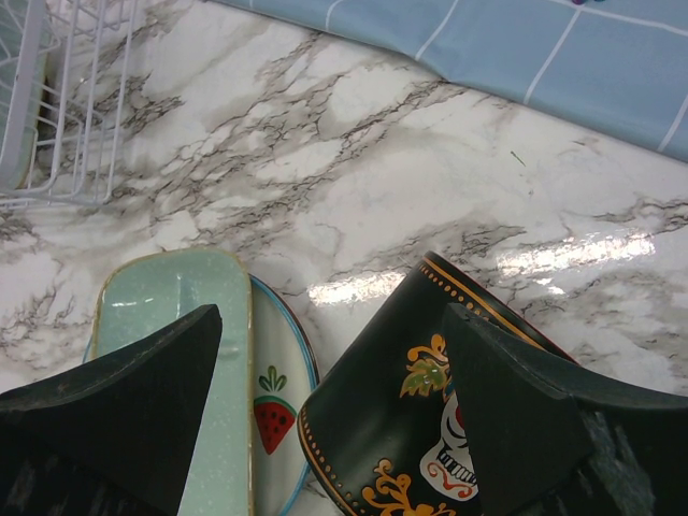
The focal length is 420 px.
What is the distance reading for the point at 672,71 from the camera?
0.250m

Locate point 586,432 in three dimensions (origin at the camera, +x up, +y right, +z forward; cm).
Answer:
(-2.5, 3.5, 6.1)

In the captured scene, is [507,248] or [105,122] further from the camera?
[105,122]

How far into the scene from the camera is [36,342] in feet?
1.296

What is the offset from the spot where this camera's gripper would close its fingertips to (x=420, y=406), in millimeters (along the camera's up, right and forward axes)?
(-41, 37, 25)

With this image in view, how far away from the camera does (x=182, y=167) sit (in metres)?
0.367

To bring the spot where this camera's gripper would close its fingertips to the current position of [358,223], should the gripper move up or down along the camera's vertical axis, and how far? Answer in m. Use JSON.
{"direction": "up", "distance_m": 0.046}

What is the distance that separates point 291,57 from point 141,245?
0.207 metres

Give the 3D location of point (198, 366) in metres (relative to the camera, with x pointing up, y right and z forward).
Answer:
(-0.032, -0.045, 0.126)

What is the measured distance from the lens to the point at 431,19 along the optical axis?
30.4 cm

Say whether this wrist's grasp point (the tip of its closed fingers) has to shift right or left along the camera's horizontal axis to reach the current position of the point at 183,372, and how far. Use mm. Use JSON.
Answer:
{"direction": "left", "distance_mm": 39}

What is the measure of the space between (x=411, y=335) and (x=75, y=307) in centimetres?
34.2

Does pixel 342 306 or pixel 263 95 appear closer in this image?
pixel 342 306

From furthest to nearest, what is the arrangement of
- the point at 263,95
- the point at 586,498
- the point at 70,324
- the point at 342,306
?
the point at 70,324
the point at 263,95
the point at 342,306
the point at 586,498

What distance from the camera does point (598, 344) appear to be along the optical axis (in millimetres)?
244

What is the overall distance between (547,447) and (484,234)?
0.707 ft

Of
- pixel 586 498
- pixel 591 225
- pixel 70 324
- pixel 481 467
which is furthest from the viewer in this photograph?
pixel 70 324

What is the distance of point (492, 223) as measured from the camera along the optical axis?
0.275 m

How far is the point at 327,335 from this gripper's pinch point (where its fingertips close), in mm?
155

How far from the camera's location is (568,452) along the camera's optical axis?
0.066m

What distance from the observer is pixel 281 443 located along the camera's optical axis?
28.0cm

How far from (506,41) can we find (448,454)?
0.865 ft

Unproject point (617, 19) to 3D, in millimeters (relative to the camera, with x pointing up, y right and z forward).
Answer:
(153, 172, 266)

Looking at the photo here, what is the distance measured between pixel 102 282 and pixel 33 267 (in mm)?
94

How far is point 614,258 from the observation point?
248 mm

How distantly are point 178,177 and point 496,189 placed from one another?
262 millimetres

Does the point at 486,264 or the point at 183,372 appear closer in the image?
the point at 183,372
